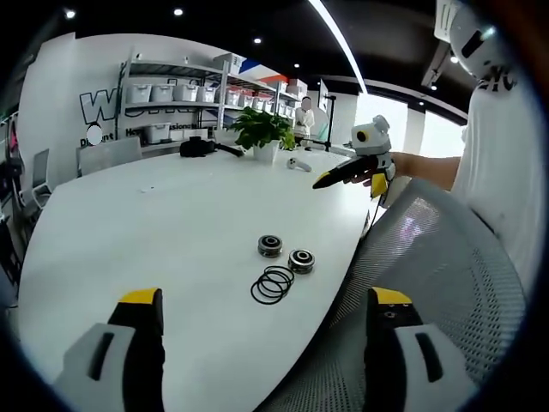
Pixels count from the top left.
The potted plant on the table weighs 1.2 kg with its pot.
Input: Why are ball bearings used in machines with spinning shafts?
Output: They reduce friction so the shaft can turn smoothly while being supported.
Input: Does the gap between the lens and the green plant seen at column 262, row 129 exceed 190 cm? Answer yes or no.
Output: No
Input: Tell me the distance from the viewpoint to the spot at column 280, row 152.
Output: 137.1 cm
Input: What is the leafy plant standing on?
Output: The white table
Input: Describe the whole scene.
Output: A long white table stands in a room with a dark ceiling and bright lights, with a few small items on its surface and a plant further back. Shelves holding white containers line the back wall, and a person on the right is holding a gripper device over the table. Two gripper fingers with yellow tips show at the bottom of the view.
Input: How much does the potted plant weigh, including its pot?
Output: The potted plant weighs 1.2 kg with its pot.
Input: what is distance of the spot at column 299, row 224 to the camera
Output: 40.5 cm
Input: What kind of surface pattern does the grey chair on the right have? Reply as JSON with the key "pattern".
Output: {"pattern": "mesh with small holes"}
